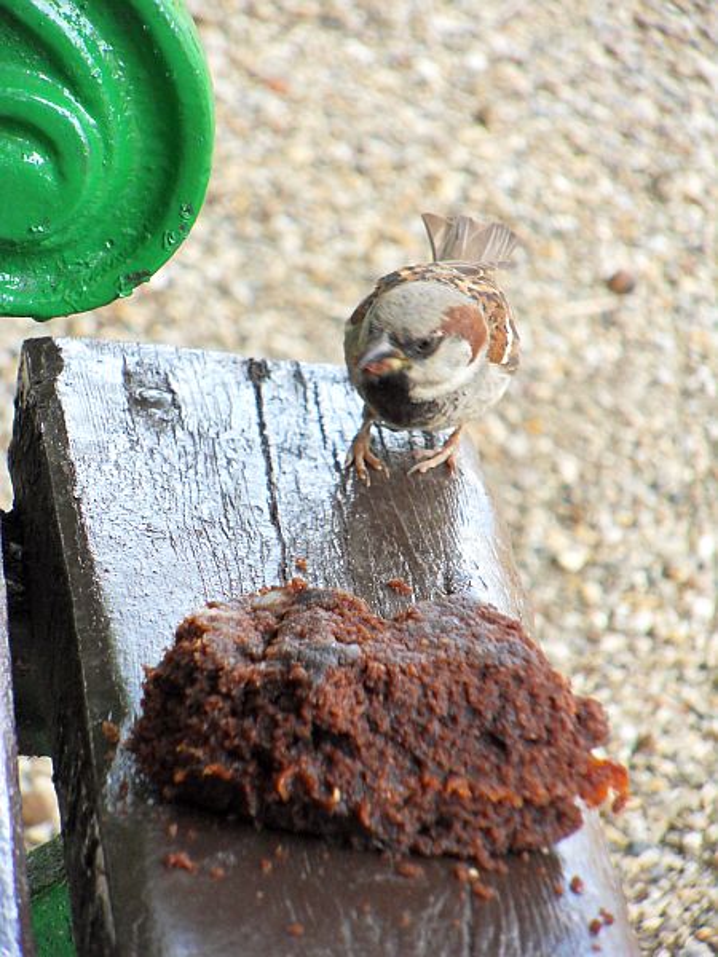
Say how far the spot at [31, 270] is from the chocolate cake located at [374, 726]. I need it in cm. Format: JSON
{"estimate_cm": 13.4}
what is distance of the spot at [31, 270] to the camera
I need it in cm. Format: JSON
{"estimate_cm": 43.2}
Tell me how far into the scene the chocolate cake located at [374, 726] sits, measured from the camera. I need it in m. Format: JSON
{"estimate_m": 0.374}
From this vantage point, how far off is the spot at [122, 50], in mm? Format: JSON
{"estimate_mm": 410}
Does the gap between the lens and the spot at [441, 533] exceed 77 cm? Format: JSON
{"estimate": false}
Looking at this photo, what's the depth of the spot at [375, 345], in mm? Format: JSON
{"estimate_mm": 545}
